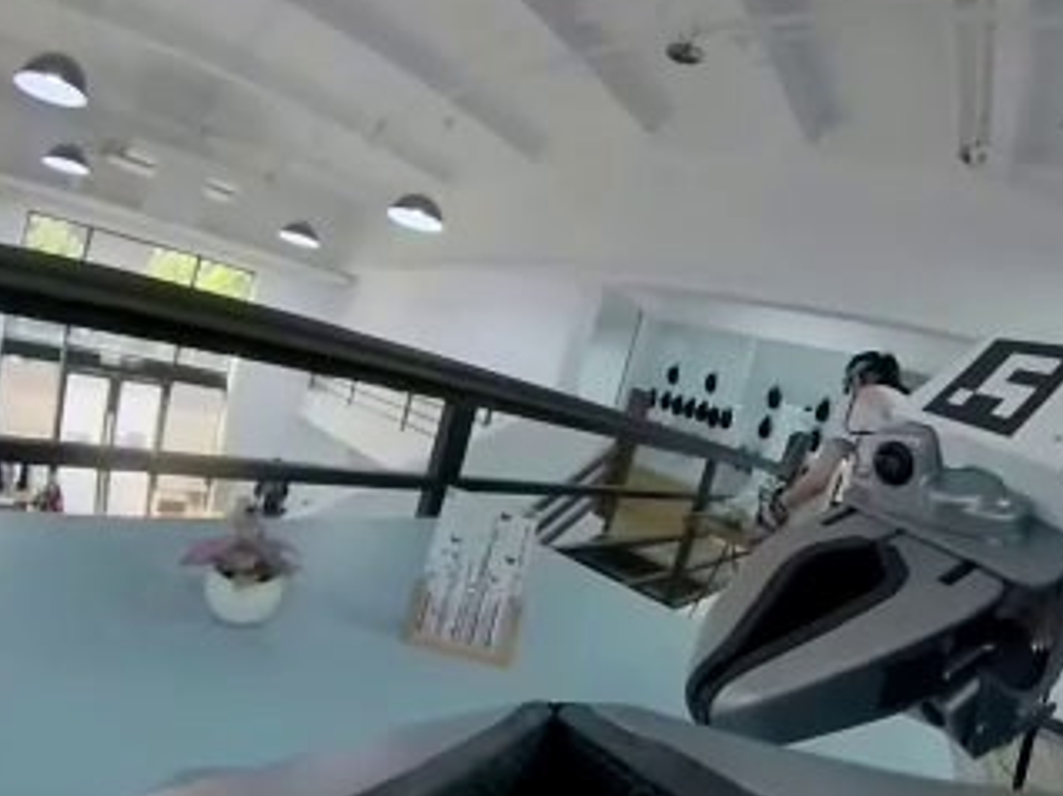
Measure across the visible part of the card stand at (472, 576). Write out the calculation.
Physical size ≈ 9.9 cm
Opposite edges: (424, 563), (527, 592)
Apparent size = √((527 − 424)² + (592 − 563)²) = 107 px
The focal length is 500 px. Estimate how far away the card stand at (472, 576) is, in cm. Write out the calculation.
Depth = focal length × physical size ÷ apparent size = 500 × 9.9 ÷ 107 = 46.3 cm
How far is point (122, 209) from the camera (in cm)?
462.9
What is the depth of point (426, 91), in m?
4.07
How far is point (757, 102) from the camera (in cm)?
326.9
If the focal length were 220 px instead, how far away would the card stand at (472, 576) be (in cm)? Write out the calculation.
Depth = focal length × physical size ÷ apparent size = 220 × 9.9 ÷ 107 = 20.4 cm
